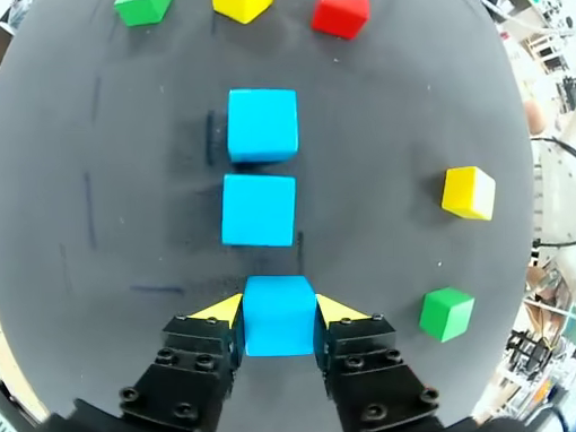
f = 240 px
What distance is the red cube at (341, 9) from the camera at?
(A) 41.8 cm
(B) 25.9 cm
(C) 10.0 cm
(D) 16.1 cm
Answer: (C) 10.0 cm
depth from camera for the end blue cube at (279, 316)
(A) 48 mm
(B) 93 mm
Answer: (B) 93 mm
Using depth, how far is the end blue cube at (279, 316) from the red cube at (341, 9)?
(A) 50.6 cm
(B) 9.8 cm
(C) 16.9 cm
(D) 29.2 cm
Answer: (C) 16.9 cm
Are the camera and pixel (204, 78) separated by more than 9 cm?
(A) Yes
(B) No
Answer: (A) Yes
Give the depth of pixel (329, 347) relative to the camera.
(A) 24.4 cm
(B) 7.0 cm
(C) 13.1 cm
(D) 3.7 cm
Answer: (B) 7.0 cm
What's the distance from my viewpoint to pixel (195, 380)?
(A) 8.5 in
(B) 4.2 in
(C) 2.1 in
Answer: (C) 2.1 in
